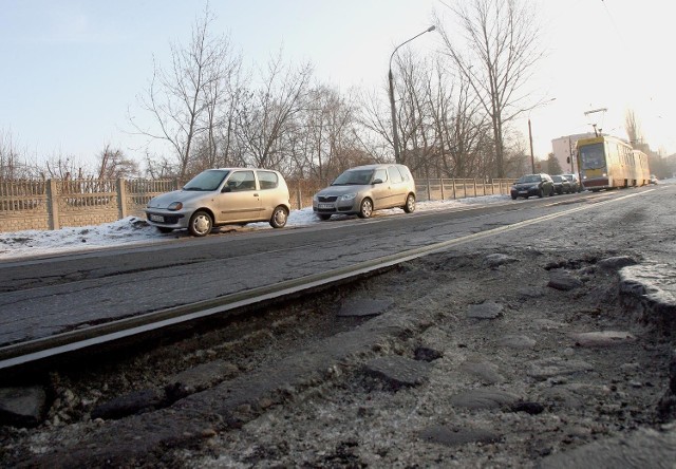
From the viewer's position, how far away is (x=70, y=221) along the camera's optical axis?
1584 cm

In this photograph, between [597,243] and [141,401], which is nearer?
[141,401]

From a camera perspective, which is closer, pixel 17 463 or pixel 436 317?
pixel 17 463

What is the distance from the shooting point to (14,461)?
176 cm

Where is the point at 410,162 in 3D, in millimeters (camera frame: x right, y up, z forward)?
(5494, 5494, 38562)

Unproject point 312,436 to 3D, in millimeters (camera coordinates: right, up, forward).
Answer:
(-94, -732, 1838)

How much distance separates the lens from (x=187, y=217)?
38.1ft

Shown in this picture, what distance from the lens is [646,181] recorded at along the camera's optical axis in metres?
43.2

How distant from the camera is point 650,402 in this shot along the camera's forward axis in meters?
1.92

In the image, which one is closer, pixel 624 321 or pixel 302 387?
pixel 302 387

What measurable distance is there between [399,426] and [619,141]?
118 ft

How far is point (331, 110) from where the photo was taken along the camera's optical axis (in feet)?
145

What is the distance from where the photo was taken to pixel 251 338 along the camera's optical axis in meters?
3.11

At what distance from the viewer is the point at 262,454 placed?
1715mm

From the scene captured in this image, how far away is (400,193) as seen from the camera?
17938mm

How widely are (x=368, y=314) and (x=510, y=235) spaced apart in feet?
14.6

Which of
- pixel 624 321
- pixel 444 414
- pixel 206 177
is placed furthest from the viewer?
pixel 206 177

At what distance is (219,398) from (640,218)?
9374mm

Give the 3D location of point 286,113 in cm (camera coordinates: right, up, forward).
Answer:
(-258, 609, 2556)

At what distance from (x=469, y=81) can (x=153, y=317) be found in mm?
39531

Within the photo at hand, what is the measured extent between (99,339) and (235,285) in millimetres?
1705

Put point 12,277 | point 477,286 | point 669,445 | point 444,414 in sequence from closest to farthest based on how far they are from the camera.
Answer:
point 669,445 < point 444,414 < point 477,286 < point 12,277

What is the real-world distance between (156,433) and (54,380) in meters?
0.85
